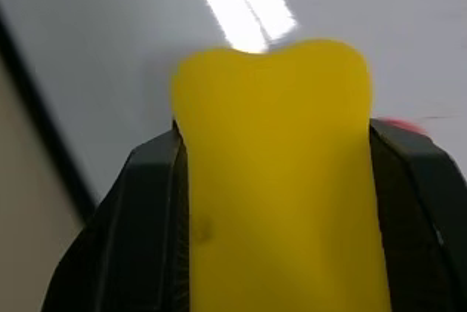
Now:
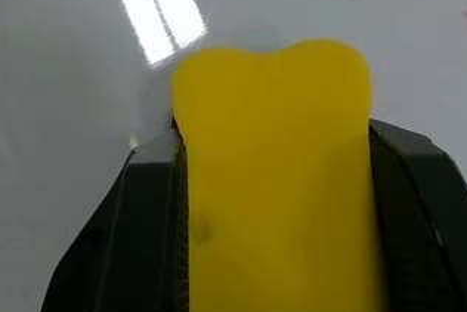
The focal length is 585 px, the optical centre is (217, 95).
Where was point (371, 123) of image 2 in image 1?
on the gripper
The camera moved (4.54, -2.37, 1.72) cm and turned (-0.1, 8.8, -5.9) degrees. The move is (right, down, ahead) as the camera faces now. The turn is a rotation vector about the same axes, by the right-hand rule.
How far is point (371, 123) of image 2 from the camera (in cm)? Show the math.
In image 1: it moves with the camera, so can't triangulate
Estimated depth ≈ 9.5 cm
